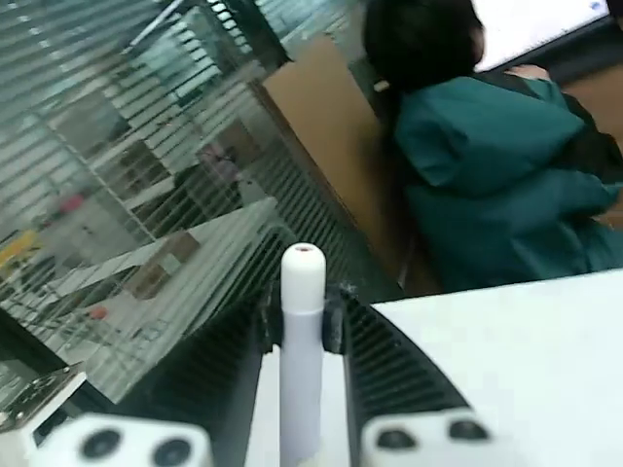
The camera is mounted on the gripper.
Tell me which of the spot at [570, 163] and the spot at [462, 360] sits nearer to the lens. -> Comparing how far the spot at [570, 163] and the spot at [462, 360] are from the camera, the nearer is the spot at [462, 360].
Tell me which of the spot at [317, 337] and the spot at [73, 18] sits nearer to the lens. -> Comparing how far the spot at [317, 337] and the spot at [73, 18] are from the camera, the nearer is the spot at [317, 337].
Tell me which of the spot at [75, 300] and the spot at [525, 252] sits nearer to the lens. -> Comparing how far the spot at [75, 300] and the spot at [525, 252] are from the camera, the nearer is the spot at [75, 300].
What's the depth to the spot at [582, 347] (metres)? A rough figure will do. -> In this image, the depth of the spot at [582, 347] is roughly 0.38 meters.
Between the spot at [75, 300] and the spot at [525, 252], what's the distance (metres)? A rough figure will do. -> The Euclidean distance from the spot at [75, 300] to the spot at [525, 252] measures 0.87 meters.
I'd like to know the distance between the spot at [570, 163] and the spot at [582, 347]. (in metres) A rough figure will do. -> The spot at [570, 163] and the spot at [582, 347] are 0.59 meters apart.
